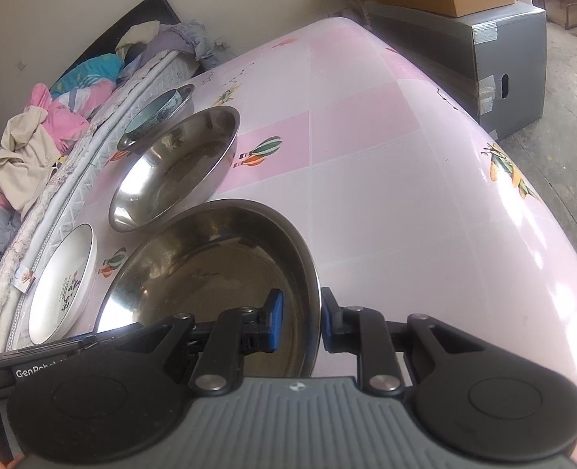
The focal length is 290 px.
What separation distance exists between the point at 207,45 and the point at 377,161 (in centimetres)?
164.7

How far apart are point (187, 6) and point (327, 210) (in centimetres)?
199.8

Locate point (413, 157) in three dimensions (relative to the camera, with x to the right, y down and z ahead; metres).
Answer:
(0.094, -0.059, 0.206)

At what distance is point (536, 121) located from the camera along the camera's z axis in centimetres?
68.9

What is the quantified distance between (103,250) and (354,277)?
1.083 feet

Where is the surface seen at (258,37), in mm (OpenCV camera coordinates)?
(-206, -1286, 1623)

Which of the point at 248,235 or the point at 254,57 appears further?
the point at 254,57

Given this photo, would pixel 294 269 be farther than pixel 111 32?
No

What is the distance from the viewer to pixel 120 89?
1.183 m

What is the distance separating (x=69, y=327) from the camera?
0.259 m

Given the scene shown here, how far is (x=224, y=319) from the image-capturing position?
0.292 ft

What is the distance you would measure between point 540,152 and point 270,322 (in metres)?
0.980

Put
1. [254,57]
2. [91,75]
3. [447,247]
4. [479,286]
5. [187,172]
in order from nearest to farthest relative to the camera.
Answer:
[479,286], [447,247], [187,172], [254,57], [91,75]

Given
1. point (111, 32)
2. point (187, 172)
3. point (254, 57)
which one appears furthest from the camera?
point (111, 32)

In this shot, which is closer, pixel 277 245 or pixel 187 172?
pixel 277 245

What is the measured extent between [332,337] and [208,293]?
114 millimetres

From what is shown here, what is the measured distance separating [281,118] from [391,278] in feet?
0.775

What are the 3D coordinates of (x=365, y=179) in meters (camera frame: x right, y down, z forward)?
(0.058, -0.041, 0.214)

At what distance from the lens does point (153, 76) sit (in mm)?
1132

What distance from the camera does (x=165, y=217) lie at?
248mm

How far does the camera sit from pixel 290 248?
0.153m

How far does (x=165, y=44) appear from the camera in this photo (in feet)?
4.264

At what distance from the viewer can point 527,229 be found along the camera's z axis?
0.137 metres
